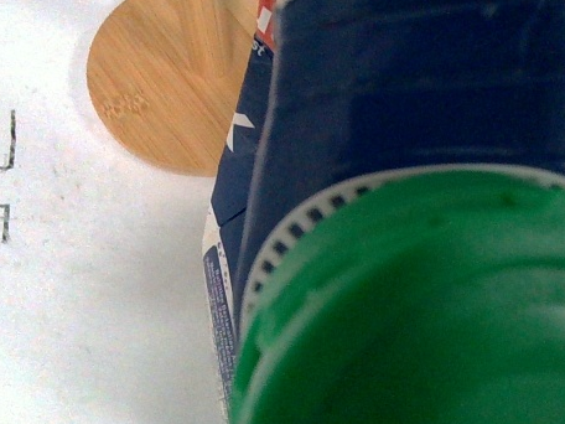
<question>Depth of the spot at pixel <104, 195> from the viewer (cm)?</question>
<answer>24.9 cm</answer>
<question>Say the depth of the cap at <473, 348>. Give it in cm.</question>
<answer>5.6 cm</answer>
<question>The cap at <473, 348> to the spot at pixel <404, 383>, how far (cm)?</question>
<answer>0.9 cm</answer>
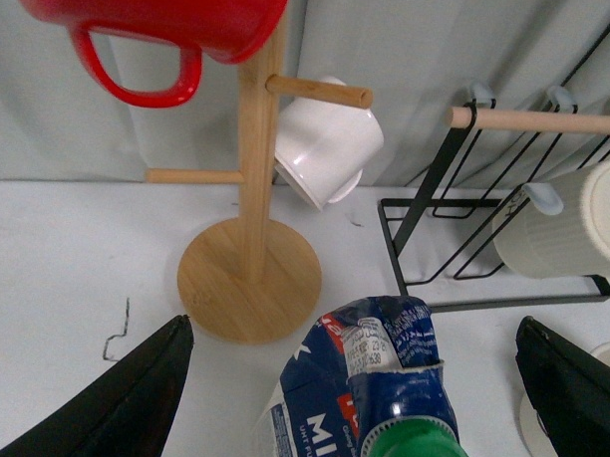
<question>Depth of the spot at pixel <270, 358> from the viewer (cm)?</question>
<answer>32.1 cm</answer>
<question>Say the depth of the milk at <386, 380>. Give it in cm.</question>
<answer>11.7 cm</answer>
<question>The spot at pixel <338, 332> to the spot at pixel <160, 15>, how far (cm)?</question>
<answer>13.3 cm</answer>
